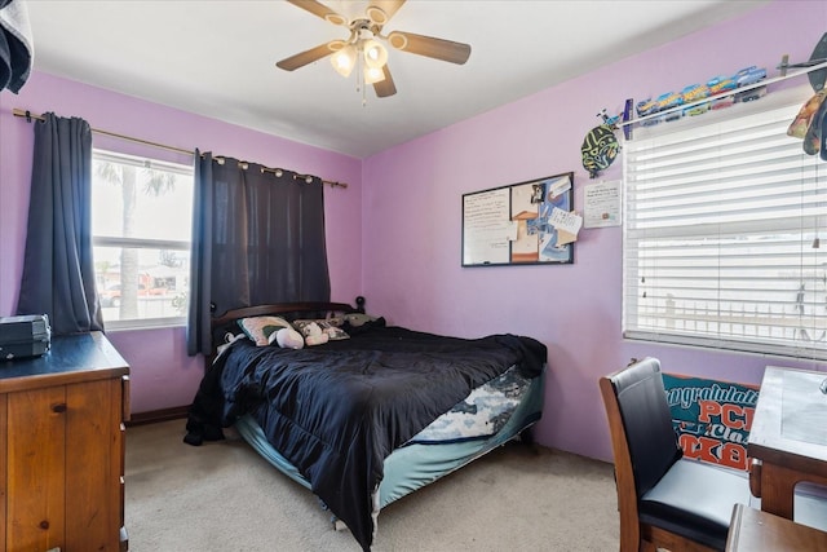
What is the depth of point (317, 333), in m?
2.94
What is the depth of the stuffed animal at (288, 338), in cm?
268.8
